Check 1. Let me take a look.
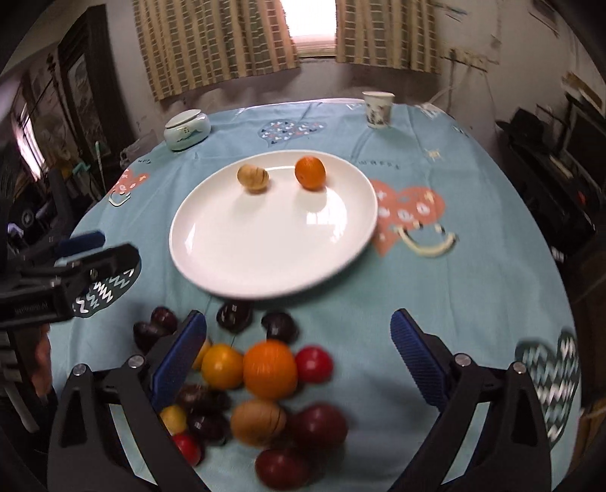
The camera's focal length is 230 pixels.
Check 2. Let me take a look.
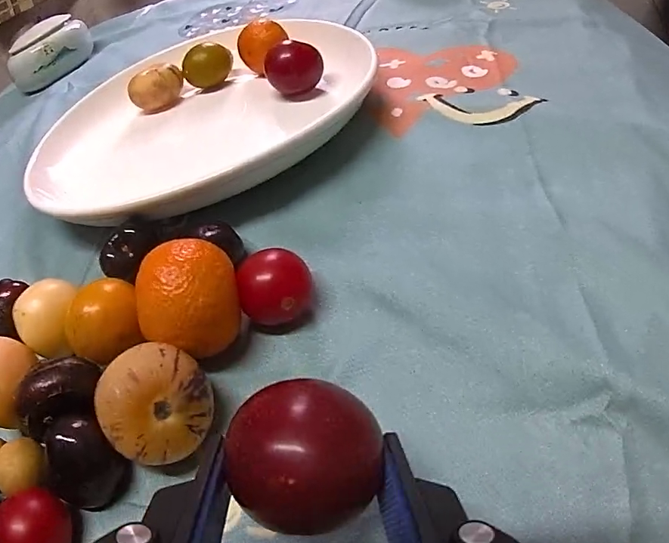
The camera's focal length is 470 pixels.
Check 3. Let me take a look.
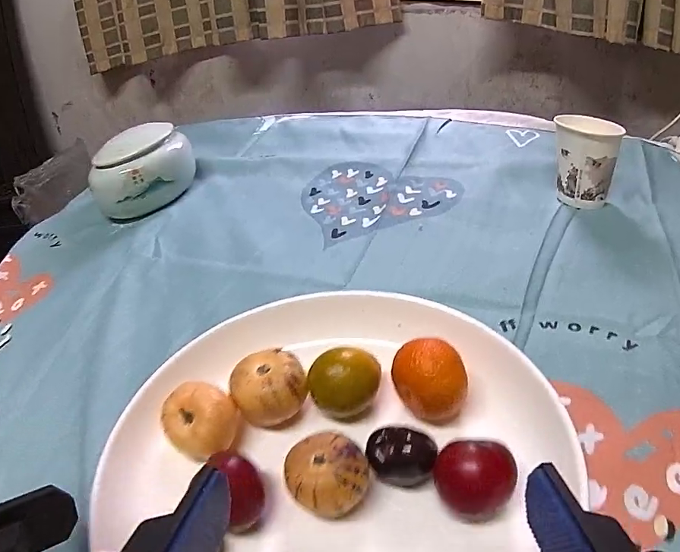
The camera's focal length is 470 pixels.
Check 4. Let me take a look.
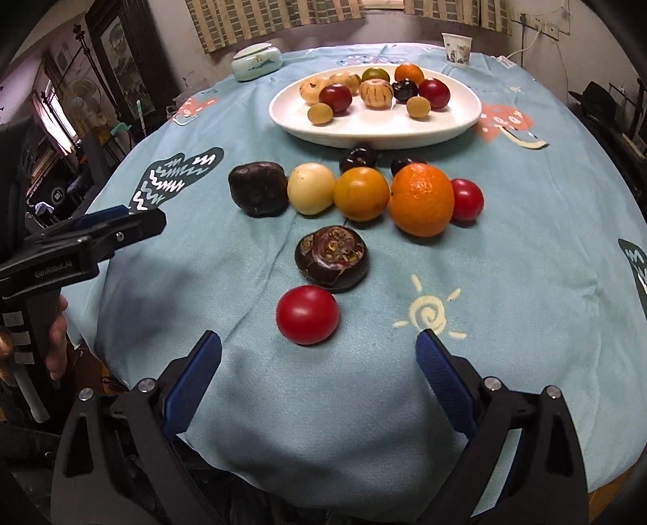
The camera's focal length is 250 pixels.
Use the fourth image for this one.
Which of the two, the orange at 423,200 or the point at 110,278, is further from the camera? point at 110,278
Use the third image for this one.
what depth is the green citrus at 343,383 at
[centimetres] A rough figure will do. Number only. 24
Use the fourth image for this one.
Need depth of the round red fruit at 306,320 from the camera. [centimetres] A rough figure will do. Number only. 12
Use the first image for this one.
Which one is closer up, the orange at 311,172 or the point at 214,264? point at 214,264
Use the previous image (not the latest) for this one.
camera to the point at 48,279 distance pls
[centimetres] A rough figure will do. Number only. 45
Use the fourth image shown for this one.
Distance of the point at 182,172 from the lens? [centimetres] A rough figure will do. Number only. 27
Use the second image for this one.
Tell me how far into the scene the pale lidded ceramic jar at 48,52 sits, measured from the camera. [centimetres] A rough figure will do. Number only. 51
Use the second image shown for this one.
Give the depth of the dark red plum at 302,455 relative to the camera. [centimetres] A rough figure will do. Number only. 9
